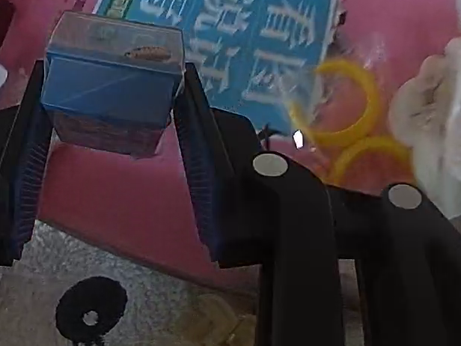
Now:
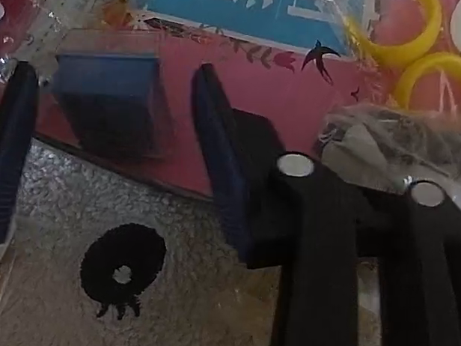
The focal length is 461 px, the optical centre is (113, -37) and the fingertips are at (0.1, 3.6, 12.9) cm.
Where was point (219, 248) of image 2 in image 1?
[171, 299]
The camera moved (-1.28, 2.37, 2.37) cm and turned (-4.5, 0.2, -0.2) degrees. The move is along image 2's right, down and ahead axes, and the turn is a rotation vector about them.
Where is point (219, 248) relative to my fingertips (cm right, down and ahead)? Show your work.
Same point in image 1: (171, 299)
Lens distortion: too large to triangulate
Depth by eye ≈ 12.4 cm
Right of the camera ≈ 3.4 cm
Down from the camera ≈ 9.1 cm
From the fingertips = (right, down, depth) - fingertips = (3.4, 9.1, 12.4) - (0.1, 3.6, 12.9) = (3.3, 5.5, -0.5) cm
Is that point where the fingertips would close? no
